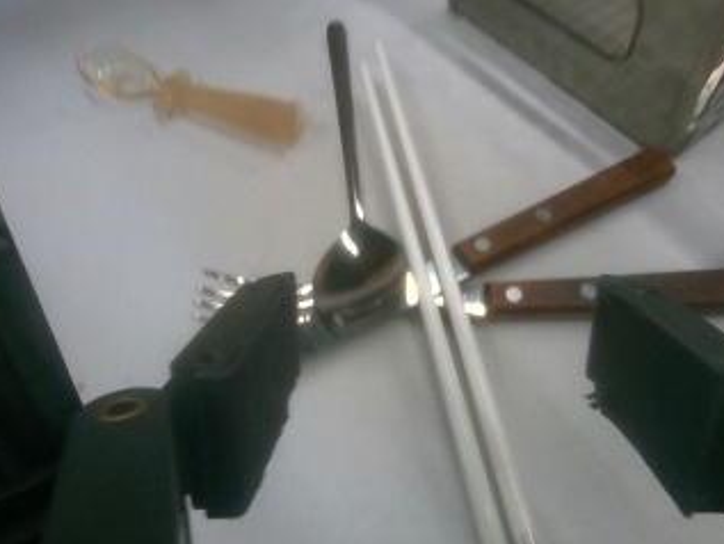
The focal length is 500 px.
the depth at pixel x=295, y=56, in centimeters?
Roughly 27.0 cm.
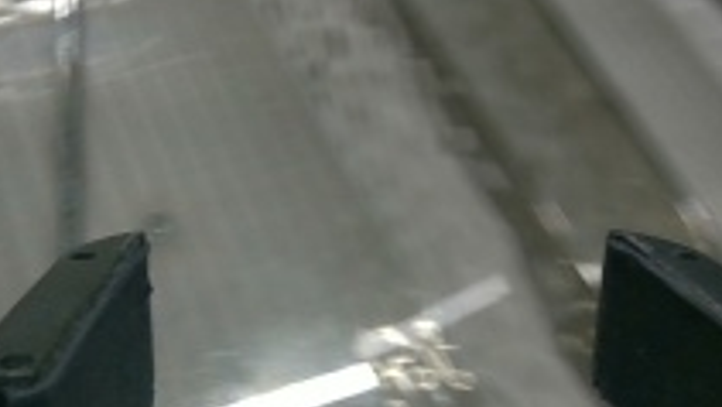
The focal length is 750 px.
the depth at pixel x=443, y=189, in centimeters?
Roughly 22.4 cm.
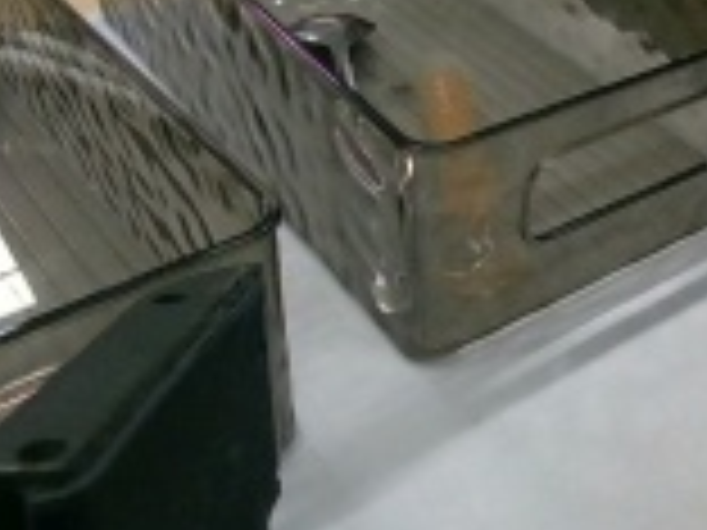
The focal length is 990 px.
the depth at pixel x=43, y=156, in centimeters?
Roughly 36.6 cm.
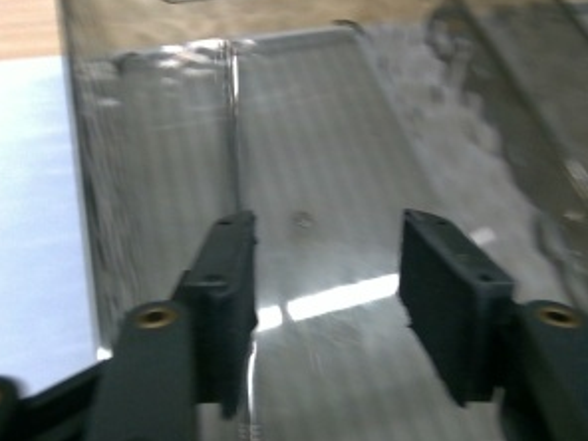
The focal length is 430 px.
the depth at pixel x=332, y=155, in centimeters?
Roughly 22.5 cm.
